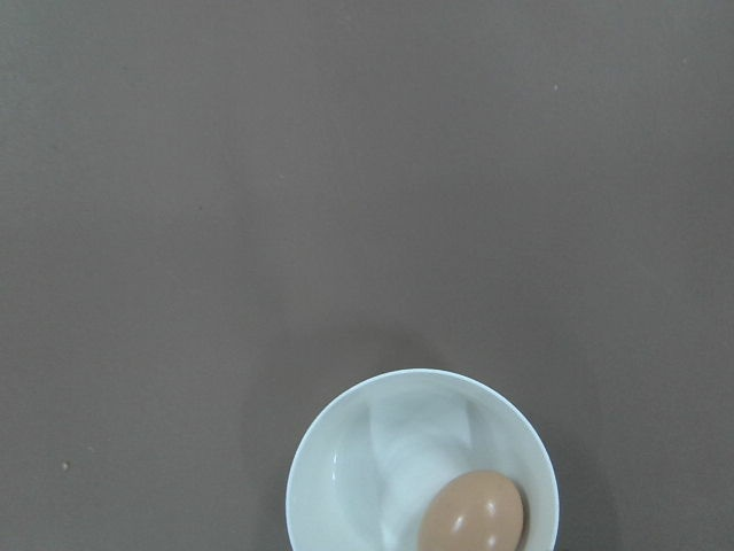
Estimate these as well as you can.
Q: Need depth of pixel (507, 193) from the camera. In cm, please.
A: I'd say 28.7 centimetres.
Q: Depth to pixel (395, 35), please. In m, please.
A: About 0.294 metres from the camera.
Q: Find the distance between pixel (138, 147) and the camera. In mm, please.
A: Around 295 millimetres.
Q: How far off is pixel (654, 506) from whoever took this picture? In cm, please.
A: About 27.7 centimetres from the camera.
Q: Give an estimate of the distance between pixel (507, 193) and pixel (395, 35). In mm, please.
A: About 107 millimetres, straight-line.
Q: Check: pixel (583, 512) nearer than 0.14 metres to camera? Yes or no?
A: No
